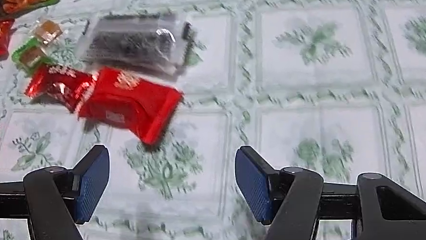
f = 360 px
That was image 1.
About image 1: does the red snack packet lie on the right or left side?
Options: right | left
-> left
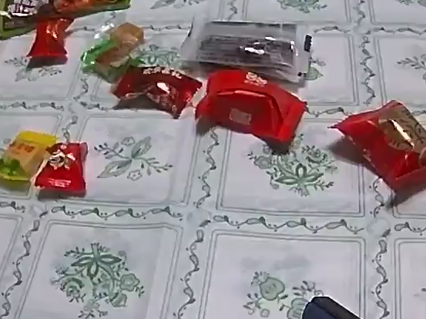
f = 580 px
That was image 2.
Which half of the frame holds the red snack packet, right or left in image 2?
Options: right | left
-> right
